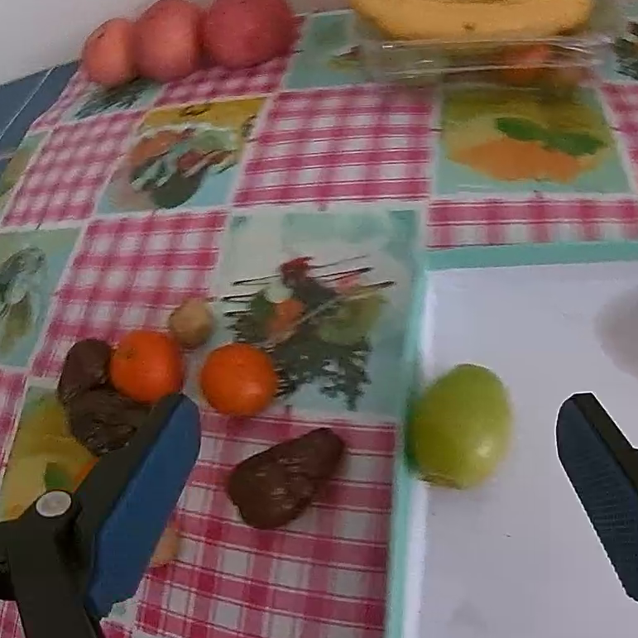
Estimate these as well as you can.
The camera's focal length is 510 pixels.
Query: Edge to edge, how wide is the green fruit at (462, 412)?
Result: 0.040 m
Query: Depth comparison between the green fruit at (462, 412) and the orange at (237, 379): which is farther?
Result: The orange
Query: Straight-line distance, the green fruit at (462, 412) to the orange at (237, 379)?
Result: 0.102 m
